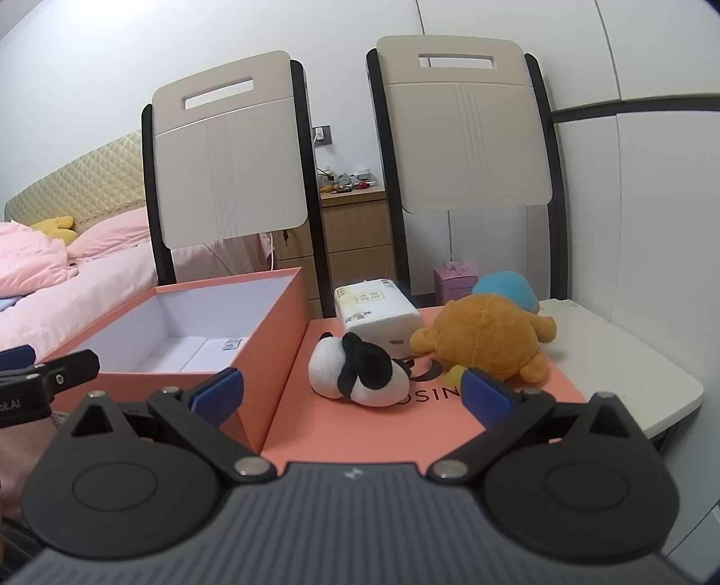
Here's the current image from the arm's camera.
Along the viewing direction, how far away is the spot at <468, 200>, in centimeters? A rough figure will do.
I'd say 53 centimeters.
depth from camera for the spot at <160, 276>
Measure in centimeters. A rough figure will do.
I'd estimate 58 centimeters.
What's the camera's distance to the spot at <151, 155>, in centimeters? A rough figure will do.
Looks like 53 centimeters.
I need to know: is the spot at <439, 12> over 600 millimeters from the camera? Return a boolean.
True
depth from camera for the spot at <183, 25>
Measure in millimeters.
Approximately 1082 millimeters.
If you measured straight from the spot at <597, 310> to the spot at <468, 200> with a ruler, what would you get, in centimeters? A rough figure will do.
Best guess: 31 centimeters.
